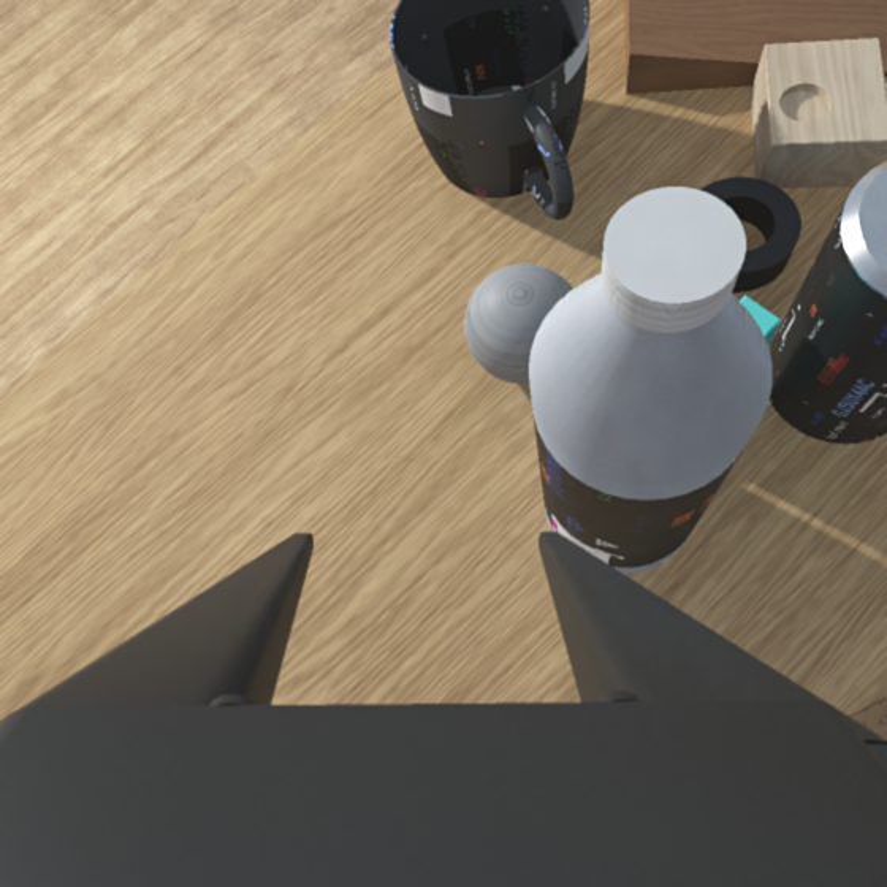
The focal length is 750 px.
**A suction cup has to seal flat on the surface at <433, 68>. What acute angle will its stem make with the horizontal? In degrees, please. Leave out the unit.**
7

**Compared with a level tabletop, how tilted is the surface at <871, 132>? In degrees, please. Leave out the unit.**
1

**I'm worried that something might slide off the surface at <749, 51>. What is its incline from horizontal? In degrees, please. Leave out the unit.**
10

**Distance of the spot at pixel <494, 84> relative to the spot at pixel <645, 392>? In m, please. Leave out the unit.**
0.324

